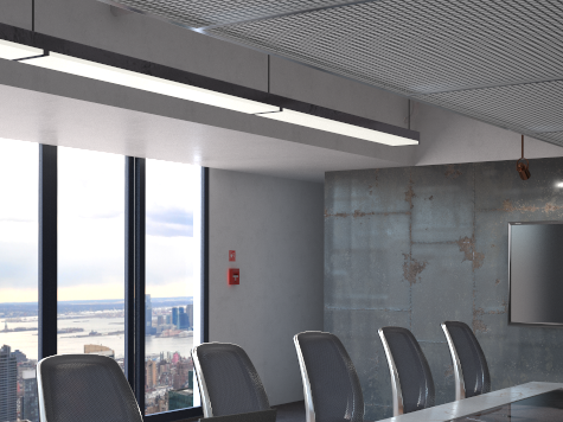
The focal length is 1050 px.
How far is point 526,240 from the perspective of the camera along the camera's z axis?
981 centimetres

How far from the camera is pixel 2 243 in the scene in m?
8.38

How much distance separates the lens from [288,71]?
8.51m

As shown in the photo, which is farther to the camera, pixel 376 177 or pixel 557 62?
pixel 376 177

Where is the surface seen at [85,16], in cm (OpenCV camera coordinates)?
(-120, -119, 643)

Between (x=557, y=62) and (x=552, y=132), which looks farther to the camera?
(x=552, y=132)

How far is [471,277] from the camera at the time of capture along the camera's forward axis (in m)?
10.2

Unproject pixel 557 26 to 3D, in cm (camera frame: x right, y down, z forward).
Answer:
(91, -61, 365)

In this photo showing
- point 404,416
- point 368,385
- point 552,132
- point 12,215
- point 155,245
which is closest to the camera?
point 404,416

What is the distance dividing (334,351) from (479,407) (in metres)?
0.86

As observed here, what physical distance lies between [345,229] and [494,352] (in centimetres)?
196

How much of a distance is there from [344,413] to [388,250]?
502cm

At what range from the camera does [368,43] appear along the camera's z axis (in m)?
3.85

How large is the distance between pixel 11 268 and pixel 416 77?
490 cm

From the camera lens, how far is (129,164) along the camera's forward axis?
9.79m

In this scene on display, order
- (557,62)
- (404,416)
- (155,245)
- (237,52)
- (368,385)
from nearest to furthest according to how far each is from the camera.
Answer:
(557,62), (404,416), (237,52), (155,245), (368,385)

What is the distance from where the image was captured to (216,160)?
991 cm

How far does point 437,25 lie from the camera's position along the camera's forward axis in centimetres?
360

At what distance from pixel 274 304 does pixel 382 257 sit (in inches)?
64.9

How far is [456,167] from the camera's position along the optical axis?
33.9ft

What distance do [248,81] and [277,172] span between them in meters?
3.20

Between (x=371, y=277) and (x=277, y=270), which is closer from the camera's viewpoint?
(x=371, y=277)

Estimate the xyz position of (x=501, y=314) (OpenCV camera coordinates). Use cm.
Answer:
(205, 97, 1002)
